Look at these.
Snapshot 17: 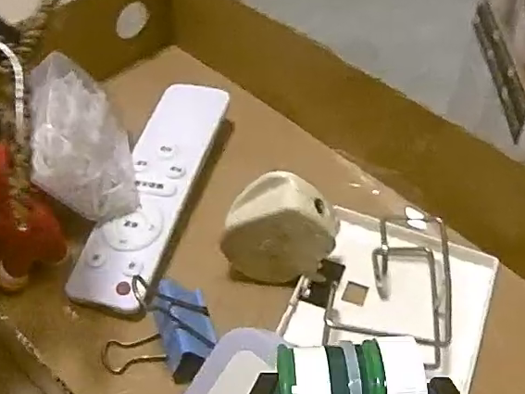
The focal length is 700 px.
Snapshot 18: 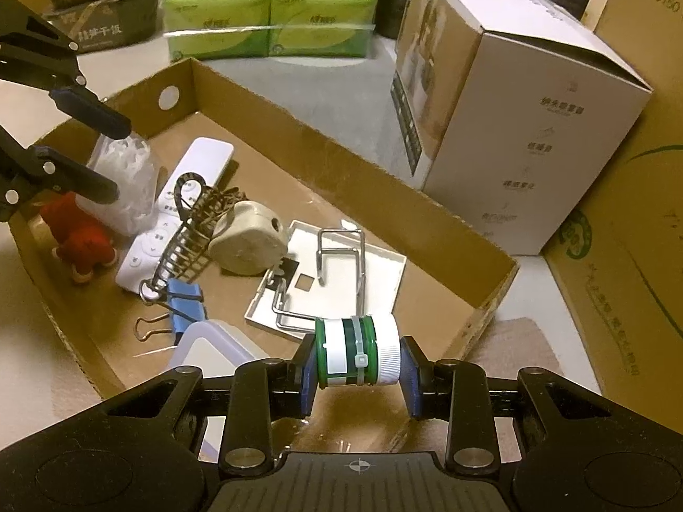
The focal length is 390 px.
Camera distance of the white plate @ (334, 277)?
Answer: approx. 26.8 cm
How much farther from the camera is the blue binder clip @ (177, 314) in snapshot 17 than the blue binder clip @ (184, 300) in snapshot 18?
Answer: 5.9 cm
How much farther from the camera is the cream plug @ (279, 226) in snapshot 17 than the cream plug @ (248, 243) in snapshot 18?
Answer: 6.3 cm
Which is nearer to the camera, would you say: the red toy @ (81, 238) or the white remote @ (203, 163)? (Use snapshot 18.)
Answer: the red toy
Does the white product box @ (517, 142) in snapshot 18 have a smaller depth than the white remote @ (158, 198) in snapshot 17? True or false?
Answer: true
